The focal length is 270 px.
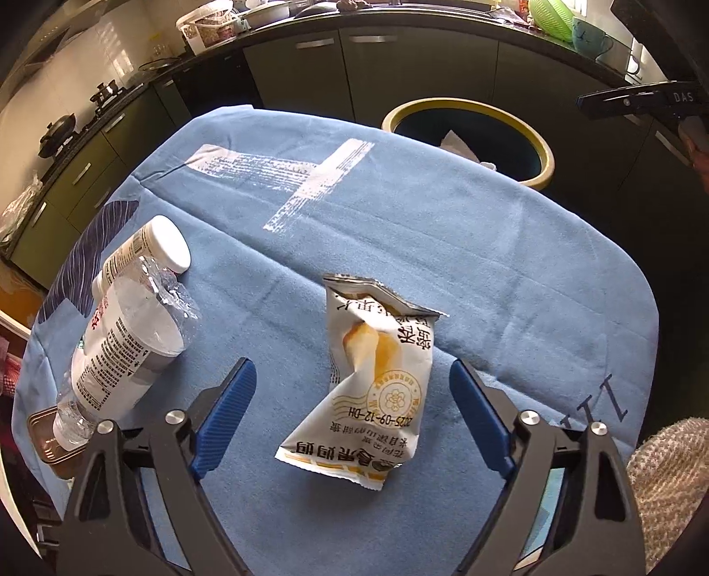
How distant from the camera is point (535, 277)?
140 millimetres

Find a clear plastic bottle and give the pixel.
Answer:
(120, 355)

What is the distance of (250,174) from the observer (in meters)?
0.221

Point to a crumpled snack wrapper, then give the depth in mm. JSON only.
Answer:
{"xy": [372, 377], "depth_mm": 96}

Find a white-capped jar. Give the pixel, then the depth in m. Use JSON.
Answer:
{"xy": [155, 248], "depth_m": 0.141}

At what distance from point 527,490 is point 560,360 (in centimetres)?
10.6

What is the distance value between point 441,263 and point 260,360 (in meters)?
0.117

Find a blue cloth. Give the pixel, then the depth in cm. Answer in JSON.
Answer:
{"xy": [399, 231], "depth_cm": 16.8}

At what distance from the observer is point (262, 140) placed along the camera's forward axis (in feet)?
0.810

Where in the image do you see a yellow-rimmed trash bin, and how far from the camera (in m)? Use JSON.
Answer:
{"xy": [470, 109], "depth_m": 0.334}

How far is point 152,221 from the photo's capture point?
0.147 meters

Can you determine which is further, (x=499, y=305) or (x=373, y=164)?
(x=373, y=164)

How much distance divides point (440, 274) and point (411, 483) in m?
0.113

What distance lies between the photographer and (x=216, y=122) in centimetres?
27.7

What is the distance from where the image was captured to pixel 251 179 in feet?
0.713

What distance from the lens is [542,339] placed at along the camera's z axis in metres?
0.123

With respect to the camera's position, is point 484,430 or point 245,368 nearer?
point 484,430

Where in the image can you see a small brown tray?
[44, 439]

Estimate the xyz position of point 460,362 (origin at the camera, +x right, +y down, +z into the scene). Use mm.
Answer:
(45, 30, 104)

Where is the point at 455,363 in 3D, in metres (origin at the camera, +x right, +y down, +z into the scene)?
(0.044, 0.031, 0.106)

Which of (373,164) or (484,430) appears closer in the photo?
(484,430)

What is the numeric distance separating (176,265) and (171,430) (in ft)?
0.436

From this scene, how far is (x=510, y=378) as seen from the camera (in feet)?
0.385
